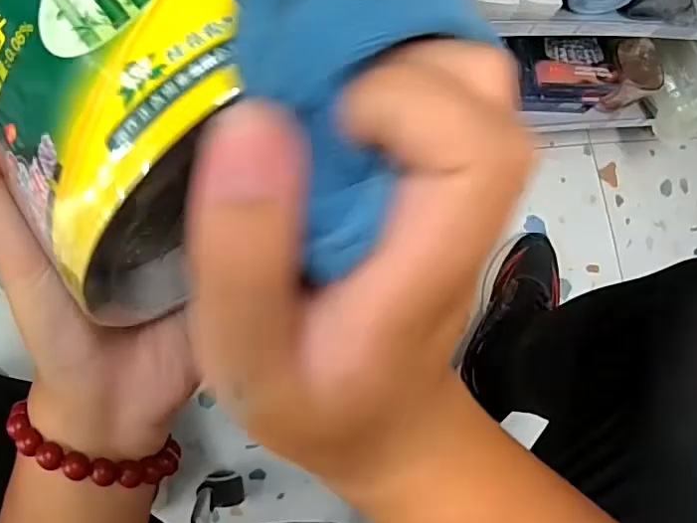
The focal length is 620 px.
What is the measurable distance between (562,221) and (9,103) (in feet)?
2.726

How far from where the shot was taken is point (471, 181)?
111 mm

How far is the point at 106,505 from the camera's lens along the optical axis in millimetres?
227

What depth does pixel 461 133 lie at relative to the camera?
0.367 ft

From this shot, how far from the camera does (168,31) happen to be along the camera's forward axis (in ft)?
0.463

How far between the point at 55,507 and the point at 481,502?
17.1 cm

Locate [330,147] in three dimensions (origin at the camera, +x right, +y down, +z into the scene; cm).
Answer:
(-0.4, -2.2, 12.0)

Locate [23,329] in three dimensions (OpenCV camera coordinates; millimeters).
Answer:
(-123, 22, 208)

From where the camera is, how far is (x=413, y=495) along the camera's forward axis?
19.3 cm

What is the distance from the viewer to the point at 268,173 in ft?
0.376

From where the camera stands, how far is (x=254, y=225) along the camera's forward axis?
0.121 metres

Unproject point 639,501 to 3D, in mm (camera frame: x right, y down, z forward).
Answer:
(189, 154, 345)

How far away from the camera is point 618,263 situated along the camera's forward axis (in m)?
0.892

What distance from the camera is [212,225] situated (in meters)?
0.121
